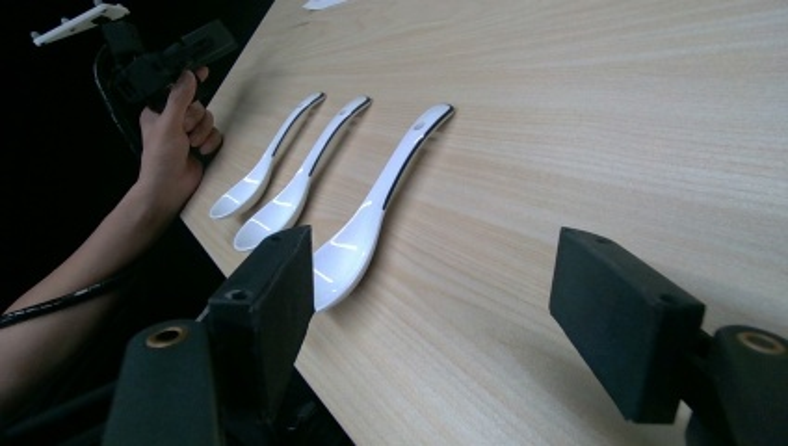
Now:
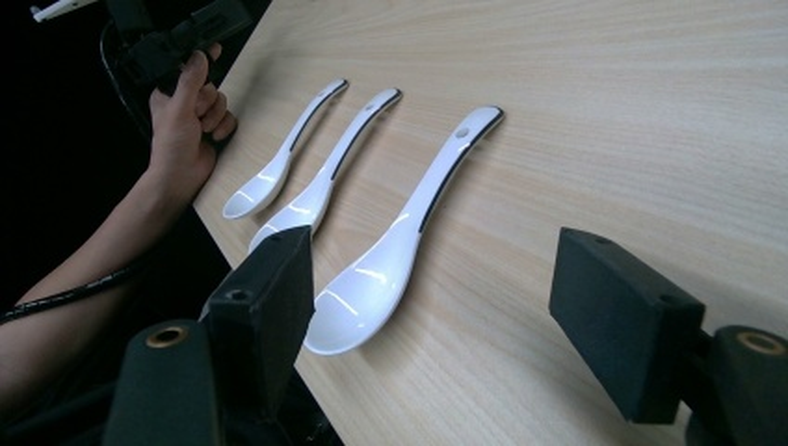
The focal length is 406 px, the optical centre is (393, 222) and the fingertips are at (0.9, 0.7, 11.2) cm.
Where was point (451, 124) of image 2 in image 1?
[410, 121]
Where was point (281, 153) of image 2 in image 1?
[264, 159]
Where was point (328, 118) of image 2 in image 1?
[306, 126]
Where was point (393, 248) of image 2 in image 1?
[360, 227]
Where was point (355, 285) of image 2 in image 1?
[330, 258]
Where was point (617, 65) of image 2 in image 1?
[542, 65]
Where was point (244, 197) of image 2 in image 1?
[229, 200]
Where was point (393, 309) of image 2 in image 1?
[361, 276]
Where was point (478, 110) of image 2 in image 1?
[432, 108]
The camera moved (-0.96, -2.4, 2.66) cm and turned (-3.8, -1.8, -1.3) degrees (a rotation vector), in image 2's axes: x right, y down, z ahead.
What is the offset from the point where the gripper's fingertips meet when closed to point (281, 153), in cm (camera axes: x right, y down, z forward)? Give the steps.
Same point in image 1: (264, 159)
Lens distortion: small
Corrected for the turn = (264, 159) rotated by (3.8, 1.8, 1.3) degrees = (278, 129)
Disparity in y = 129 - 153 = -24 px
Pixels from centre = 129 - 222 = -93 px
Depth = (focal length · move down - pixels from centre · move ahead) / disparity = (406 · (-2.4) - (-93) · 2.66) / (-24) = (-974.4 - (-247.38)) / (-24) = -727.02 / (-24) = 30.3 cm
Right of the camera = (x - centre x) · depth / focal length = (281 - 393) · 30.3 / 406 = -8.4 cm
Down from the camera = (y - centre y) · depth / focal length = (153 - 222) · 30.3 / 406 = -5.1 cm
From the fingertips = (right, down, depth) - fingertips = (-8.4, -5.1, 30.3) - (0.9, 0.7, 11.2) = (-9.3, -5.8, 19.1) cm
If I closed now, would that point be between the fingertips? no
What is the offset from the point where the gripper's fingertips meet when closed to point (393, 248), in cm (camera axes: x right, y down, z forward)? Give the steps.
Same point in image 1: (360, 227)
Lens distortion: small
Corrected for the turn = (360, 227) rotated by (3.8, 1.8, 1.3) degrees = (373, 199)
Disparity in y = 199 - 248 = -49 px
Pixels from centre = 199 - 222 = -23 px
Depth = (focal length · move down - pixels from centre · move ahead) / disparity = (406 · (-2.4) - (-23) · 2.66) / (-49) = (-974.4 - (-61.18)) / (-49) = -913.22 / (-49) = 18.6 cm
Right of the camera = (x - centre x) · depth / focal length = (393 - 393) · 18.6 / 406 = 0.0 cm
Down from the camera = (y - centre y) · depth / focal length = (248 - 222) · 18.6 / 406 = 1.2 cm
From the fingertips = (right, down, depth) - fingertips = (0.0, 1.2, 18.6) - (0.9, 0.7, 11.2) = (-0.9, 0.5, 7.4) cm
If I closed now, would that point be between the fingertips? no
